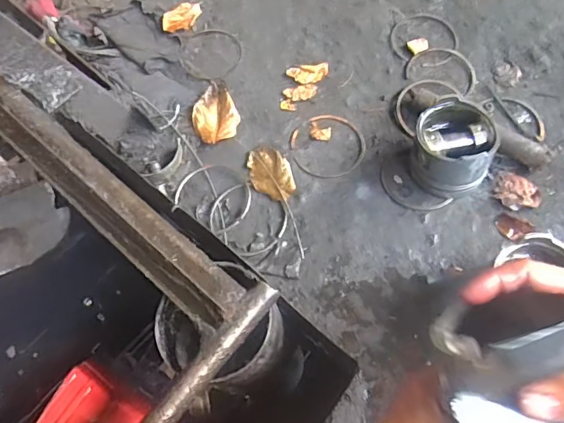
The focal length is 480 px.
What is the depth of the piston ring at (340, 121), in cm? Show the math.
Edge pixels: (293, 156), (364, 155)
Real size ≈ 9.7 cm
Apparent size = √((364 − 293)² + (156 − 155)²) = 71 px
Depth = focal length × real size ÷ apparent size = 480 × 9.7 ÷ 71 = 65.6 cm
